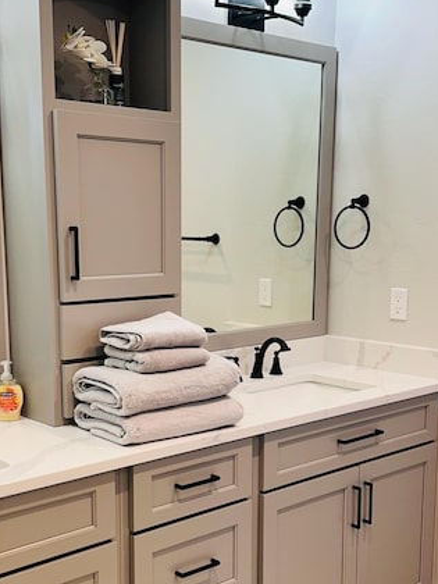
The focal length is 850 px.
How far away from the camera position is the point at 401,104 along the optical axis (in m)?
3.06

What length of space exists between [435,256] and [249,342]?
706mm

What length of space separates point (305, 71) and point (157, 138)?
0.94 meters

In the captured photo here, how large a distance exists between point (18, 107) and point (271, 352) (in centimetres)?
128

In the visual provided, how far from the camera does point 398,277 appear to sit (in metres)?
3.08

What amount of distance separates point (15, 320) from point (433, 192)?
150 centimetres

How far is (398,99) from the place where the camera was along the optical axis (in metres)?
3.07

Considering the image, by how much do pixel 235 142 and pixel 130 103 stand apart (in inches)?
18.2

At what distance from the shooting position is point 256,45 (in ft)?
9.70

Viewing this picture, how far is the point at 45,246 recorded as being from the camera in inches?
86.5

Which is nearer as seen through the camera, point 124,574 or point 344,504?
point 124,574

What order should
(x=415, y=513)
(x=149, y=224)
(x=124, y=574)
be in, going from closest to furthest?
(x=124, y=574) < (x=149, y=224) < (x=415, y=513)

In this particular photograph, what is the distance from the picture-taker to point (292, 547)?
8.03 feet

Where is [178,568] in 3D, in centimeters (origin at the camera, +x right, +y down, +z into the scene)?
(-10, 71, 213)

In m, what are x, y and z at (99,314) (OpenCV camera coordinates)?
(-0.33, 0.06, 2.30)

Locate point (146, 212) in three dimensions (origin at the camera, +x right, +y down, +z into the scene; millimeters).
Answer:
(-204, -222, 2411)

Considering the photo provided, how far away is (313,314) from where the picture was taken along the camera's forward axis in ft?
10.6

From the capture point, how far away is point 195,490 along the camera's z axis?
2150 mm

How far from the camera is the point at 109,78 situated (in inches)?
97.1

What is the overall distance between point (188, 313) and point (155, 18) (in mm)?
882

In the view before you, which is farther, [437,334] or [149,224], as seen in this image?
[437,334]

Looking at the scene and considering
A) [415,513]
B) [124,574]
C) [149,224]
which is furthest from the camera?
[415,513]
